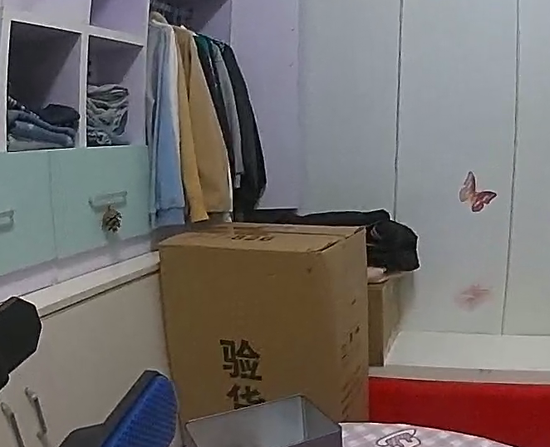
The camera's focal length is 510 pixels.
Depth order question: does point x=179, y=313 come after point x=467, y=3 going away from the camera? (Y/N)
Answer:
N
If I'm looking through this camera, how far away is point x=439, y=154?
Answer:
Depth: 1.64m.
please estimate depth for point x=217, y=164
Answer:
Roughly 1.47m.
For point x=210, y=225 and point x=22, y=81, how much farther from the camera is the first?
Answer:
Estimated 0.27m.
How much distance separates the camera from point x=288, y=364?
Answer:
Estimated at 1.15m.
How far is point x=210, y=225 located from point x=22, y=81?
Answer:
It's about 0.68m.
Can you measure point x=179, y=313 to point x=467, y=3?
Answer:
1.32m
